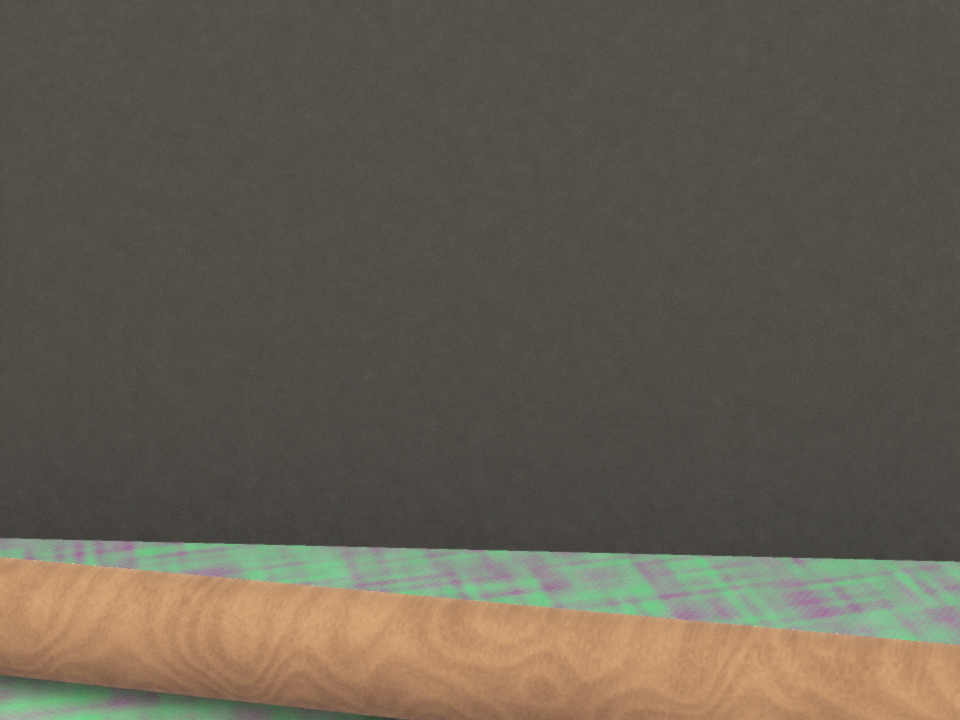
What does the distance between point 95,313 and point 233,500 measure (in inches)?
2.22

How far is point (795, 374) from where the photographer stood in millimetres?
449

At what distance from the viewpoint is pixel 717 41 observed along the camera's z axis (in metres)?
0.428

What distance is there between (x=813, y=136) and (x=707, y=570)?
0.104m

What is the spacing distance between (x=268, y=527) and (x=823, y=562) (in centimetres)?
13.4

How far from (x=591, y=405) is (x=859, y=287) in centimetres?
6.8

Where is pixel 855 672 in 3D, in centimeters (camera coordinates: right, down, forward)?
(6.8, 5.7, 35.6)

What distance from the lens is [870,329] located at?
0.443 metres

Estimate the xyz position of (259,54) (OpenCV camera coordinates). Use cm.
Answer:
(-5.0, -6.9, 44.3)

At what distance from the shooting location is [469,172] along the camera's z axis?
1.459ft

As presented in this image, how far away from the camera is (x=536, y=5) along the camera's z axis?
43.1cm

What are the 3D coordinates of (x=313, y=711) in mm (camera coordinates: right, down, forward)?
(-34, 71, 397)

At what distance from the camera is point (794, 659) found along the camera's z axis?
36.0cm

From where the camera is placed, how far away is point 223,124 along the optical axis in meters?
0.449

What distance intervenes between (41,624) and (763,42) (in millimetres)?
197

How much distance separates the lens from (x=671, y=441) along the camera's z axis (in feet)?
1.503

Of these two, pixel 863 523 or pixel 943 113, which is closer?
pixel 943 113

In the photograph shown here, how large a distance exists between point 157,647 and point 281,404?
92 mm

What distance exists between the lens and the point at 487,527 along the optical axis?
47.1 centimetres
